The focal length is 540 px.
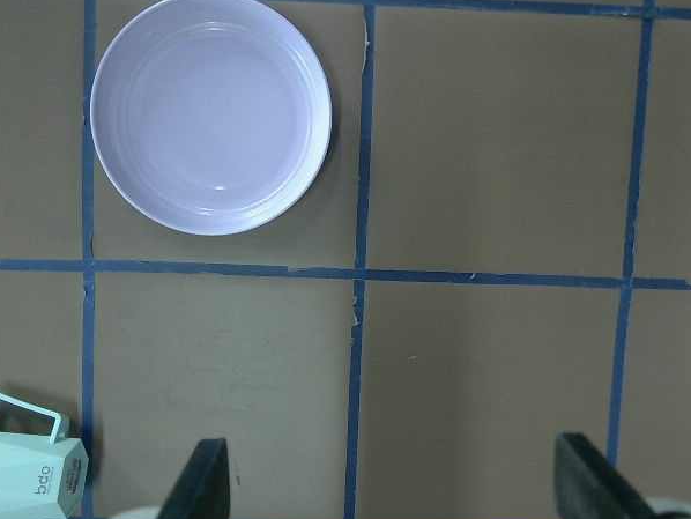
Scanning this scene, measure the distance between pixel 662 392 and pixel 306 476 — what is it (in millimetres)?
338

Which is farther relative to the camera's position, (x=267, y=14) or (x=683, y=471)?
(x=683, y=471)

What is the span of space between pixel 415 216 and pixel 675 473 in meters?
0.34

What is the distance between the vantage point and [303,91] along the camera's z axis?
0.46 metres

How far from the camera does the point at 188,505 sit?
11.5 centimetres

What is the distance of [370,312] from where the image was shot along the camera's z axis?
1.596 feet

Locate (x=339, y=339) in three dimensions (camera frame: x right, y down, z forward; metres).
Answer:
(-0.006, 0.073, 0.488)

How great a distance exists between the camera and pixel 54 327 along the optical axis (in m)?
0.48

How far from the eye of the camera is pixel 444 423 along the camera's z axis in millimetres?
495

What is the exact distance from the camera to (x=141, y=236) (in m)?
0.48

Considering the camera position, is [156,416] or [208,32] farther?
[156,416]

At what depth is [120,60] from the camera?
449mm

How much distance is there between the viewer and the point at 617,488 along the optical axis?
0.12 meters

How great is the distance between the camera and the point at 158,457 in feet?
1.62

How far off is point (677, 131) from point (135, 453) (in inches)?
22.47

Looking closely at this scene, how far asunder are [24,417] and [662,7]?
0.68 m

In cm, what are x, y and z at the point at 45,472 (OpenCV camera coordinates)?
(-24.4, 17.3, 43.5)

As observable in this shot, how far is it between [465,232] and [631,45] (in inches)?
8.62

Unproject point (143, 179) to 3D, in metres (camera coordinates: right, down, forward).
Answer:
(-0.175, -0.069, 0.464)

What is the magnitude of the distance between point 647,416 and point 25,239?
0.59 metres

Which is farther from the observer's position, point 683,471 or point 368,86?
point 683,471
